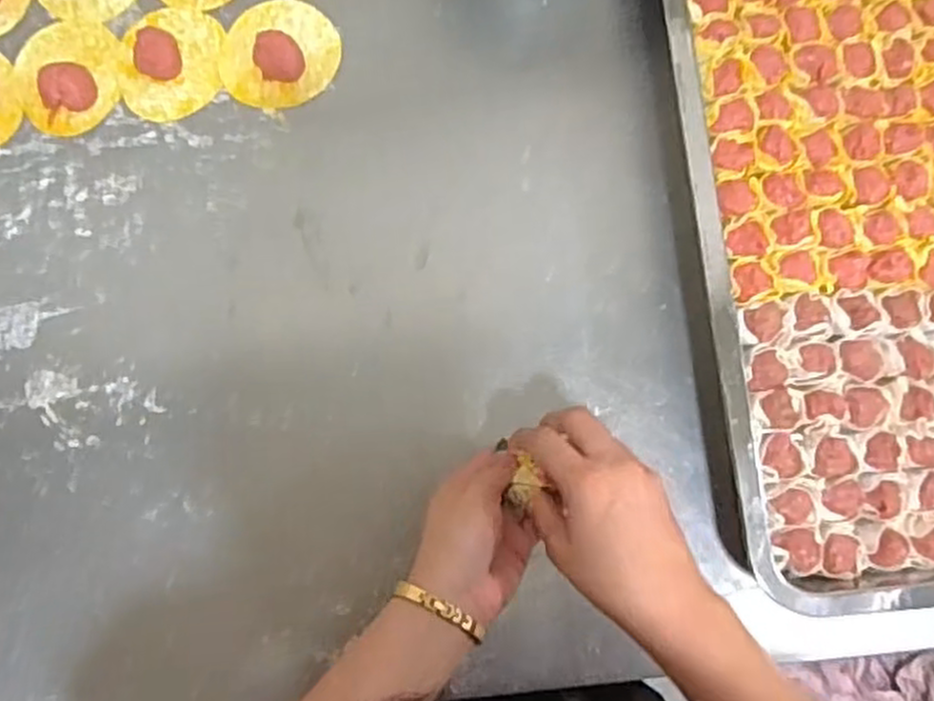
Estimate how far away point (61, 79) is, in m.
0.54
